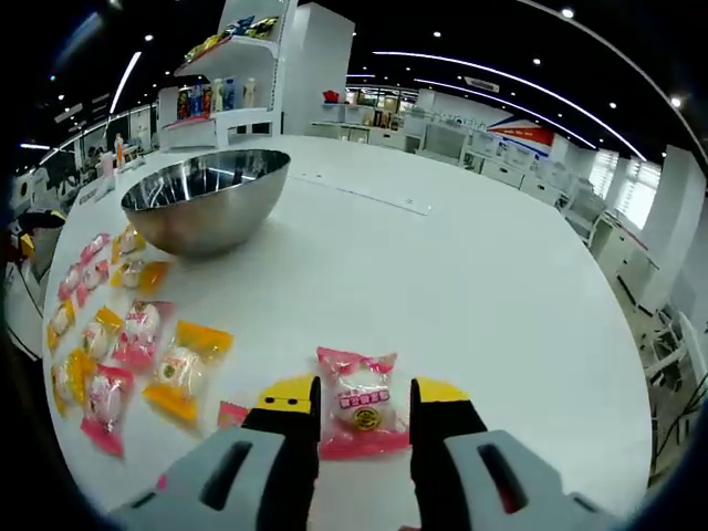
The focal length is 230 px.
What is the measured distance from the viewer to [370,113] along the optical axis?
206.0cm

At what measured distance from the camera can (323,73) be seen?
2224 mm

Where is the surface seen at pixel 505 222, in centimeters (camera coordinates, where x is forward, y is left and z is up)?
(40.5, -28.4, 8.9)

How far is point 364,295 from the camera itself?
203 millimetres

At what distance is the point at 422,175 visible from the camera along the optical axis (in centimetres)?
58.2

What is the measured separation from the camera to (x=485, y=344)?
170mm

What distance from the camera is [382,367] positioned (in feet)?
0.433

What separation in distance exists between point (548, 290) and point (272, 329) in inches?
12.91

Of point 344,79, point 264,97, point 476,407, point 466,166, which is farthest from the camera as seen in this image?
point 344,79

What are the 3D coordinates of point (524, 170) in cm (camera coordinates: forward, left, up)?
(164.6, -148.0, 88.4)

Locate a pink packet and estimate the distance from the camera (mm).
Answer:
(361, 410), 107 mm

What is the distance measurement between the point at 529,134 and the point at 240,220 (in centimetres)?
744.0

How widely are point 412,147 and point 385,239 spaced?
2197 millimetres

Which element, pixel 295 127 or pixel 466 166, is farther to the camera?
pixel 295 127

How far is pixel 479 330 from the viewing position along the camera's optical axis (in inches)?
7.21

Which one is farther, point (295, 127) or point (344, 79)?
point (344, 79)

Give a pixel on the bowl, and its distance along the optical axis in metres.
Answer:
(207, 198), 0.134 metres

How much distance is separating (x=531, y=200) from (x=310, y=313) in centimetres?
83.2

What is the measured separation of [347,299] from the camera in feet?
0.647
